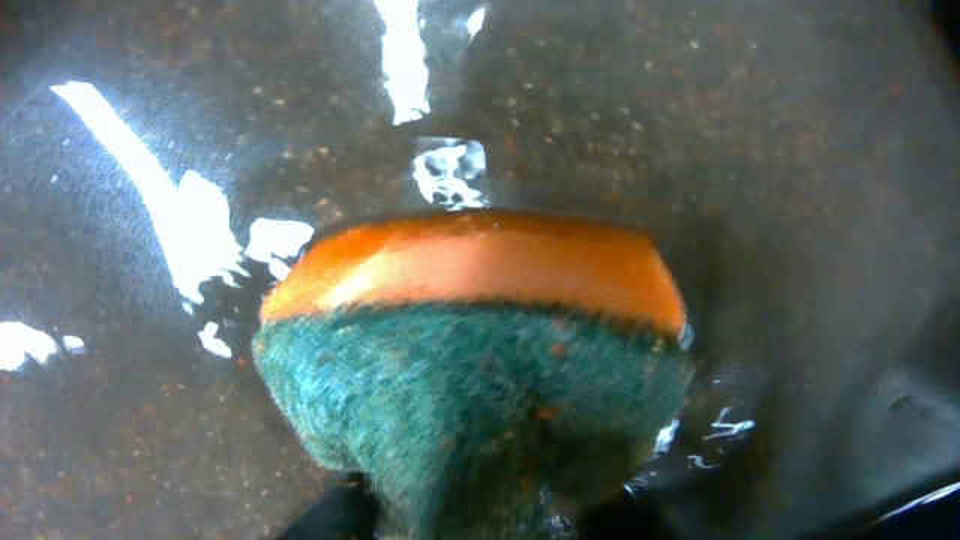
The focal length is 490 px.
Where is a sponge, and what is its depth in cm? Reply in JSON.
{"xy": [474, 366], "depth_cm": 6.8}
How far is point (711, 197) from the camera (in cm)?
7.7
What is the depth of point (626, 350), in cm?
7.1
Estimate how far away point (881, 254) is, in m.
0.08
